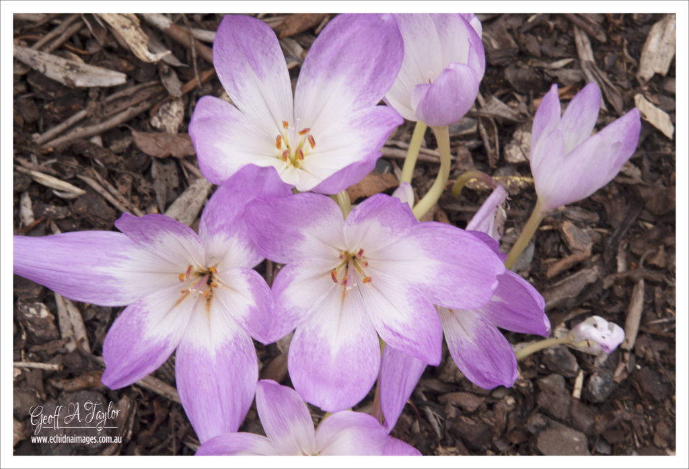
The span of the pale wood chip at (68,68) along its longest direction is 5.1 cm.
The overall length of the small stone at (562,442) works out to 2.1 cm.
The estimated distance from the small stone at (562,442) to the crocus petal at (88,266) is 20.4 cm.
